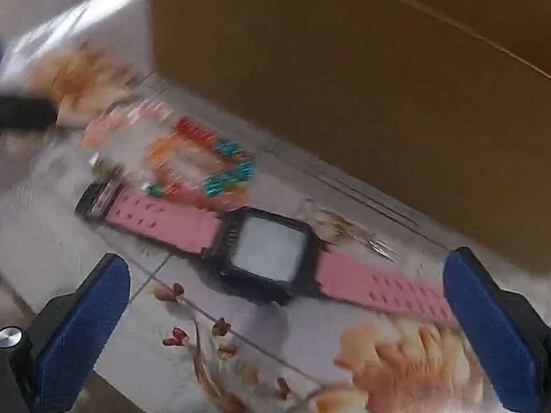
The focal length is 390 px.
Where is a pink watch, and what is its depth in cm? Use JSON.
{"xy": [268, 256], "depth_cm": 16.0}
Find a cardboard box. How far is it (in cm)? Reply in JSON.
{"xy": [453, 77], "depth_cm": 15.0}
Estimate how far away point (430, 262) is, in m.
0.20
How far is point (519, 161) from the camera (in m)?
0.16
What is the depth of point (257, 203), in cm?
21.4
